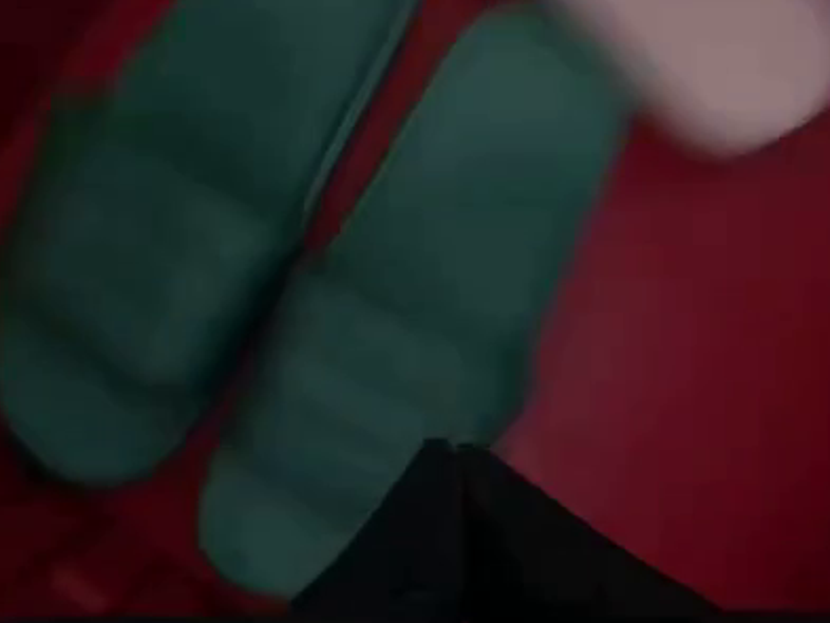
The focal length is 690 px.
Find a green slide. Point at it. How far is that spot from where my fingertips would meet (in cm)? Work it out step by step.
Where the fingertips would meet: pixel (456, 481), depth ≈ 11.0 cm
Green slide: pixel (410, 313), depth ≈ 25.1 cm
Forward = object depth − fingertip depth = 25.1 − 11.0 = 14.1 cm
Right of the fingertips ≈ -0.4 cm
Down from the fingertips ≈ -3.7 cm
Distance = √(forward² + right² + down²) = √(14.1² + (-0.4)² + (-3.7)²) = 14.6 cm
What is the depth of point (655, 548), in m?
0.293
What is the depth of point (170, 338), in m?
0.230
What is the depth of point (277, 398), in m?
0.238
